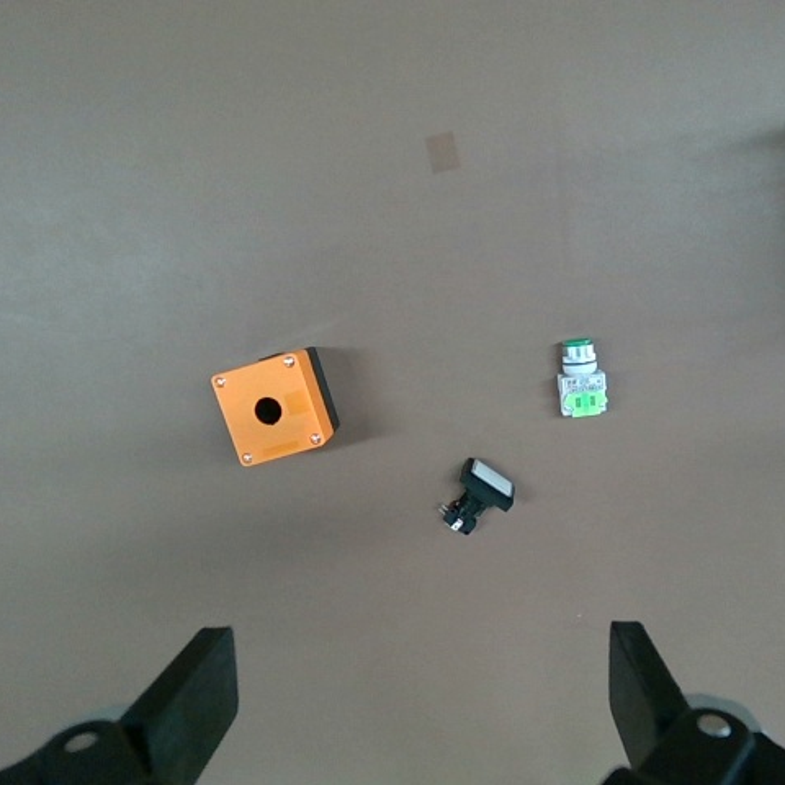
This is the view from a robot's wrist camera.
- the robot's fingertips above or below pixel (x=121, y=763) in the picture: Above
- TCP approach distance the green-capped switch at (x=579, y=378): 369 millimetres
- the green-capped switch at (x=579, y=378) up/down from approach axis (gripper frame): Up 48 millimetres
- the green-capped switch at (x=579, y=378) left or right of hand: Right
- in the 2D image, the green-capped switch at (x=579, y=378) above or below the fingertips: Above
